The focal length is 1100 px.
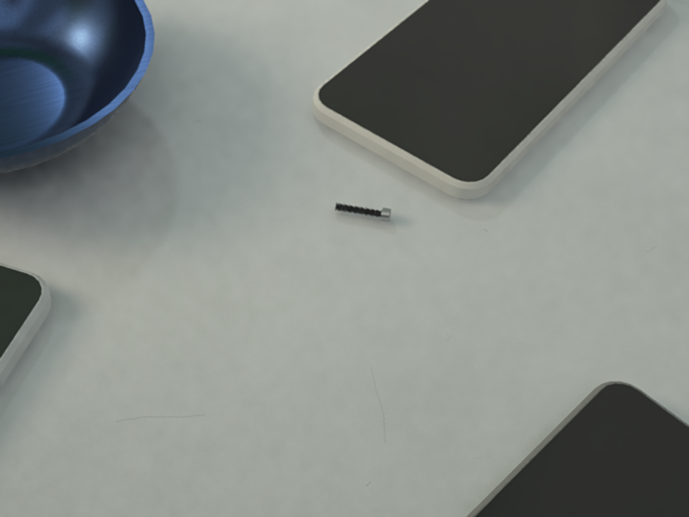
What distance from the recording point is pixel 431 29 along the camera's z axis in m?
0.439

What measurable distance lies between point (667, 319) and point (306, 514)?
0.138 meters

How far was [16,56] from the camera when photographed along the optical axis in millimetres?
419

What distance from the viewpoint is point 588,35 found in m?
0.443

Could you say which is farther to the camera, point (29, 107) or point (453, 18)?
point (453, 18)

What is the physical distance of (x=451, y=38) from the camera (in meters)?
0.436

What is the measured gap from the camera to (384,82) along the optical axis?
0.416m

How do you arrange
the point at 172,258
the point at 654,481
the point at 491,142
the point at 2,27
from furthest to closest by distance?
the point at 2,27, the point at 491,142, the point at 172,258, the point at 654,481

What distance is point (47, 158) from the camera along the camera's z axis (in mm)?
363

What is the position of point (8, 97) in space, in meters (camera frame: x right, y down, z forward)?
(-0.123, -0.059, 0.404)

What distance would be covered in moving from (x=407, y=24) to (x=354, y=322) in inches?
5.77

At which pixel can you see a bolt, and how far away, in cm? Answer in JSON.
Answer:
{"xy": [366, 211], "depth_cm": 37.9}

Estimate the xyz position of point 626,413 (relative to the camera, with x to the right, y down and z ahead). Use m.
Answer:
(0.083, 0.046, 0.325)

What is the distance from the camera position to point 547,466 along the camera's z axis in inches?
12.27

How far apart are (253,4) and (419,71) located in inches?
3.23

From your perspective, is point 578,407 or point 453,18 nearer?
point 578,407

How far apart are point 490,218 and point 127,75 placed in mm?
139

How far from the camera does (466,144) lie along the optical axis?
1.301 ft
